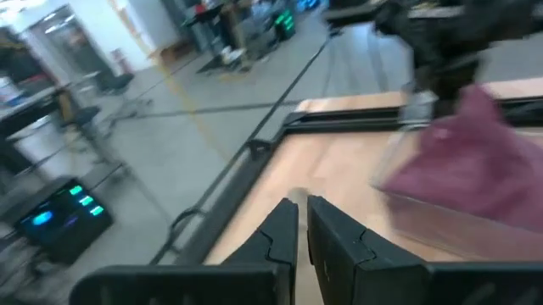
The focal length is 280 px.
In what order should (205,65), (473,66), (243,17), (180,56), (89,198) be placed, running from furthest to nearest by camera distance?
(180,56)
(205,65)
(243,17)
(89,198)
(473,66)

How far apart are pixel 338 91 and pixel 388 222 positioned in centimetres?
242.2

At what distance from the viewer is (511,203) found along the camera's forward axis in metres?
0.28

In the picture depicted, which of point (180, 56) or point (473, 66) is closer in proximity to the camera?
point (473, 66)

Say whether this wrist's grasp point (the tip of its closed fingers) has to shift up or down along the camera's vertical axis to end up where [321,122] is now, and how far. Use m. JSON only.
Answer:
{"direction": "up", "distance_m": 0.103}

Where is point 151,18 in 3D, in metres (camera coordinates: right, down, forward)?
(-2.233, -2.506, 4.968)

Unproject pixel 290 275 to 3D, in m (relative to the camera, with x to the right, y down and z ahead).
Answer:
(0.004, 0.027, 0.062)

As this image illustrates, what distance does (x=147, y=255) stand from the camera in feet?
5.76

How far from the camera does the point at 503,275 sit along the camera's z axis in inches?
1.38

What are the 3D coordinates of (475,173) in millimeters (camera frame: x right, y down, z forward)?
(225, 20, 304)

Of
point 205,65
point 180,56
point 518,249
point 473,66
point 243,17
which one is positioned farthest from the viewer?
point 180,56

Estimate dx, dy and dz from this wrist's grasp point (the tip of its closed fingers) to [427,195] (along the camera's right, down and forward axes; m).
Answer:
(0.168, 0.027, 0.208)

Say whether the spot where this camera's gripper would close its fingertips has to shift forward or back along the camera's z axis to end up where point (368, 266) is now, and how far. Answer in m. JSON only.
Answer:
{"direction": "back", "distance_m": 0.054}

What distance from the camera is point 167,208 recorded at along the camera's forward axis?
6.849 feet

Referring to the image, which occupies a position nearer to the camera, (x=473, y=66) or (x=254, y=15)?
(x=473, y=66)

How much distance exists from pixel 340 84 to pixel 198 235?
2.56 m

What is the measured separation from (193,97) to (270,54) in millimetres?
1444

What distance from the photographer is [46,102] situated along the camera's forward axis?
1.47 m

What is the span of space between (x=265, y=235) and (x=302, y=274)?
32.1 centimetres

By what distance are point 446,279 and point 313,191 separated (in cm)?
50.9

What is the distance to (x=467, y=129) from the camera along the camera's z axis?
12.53 inches

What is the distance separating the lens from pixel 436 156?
346mm

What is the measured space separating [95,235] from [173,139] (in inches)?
52.63

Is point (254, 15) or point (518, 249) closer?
point (518, 249)

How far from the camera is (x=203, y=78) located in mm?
4713

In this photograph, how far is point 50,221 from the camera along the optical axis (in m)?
1.83

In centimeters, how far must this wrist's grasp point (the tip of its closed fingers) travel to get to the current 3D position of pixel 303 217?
32.7
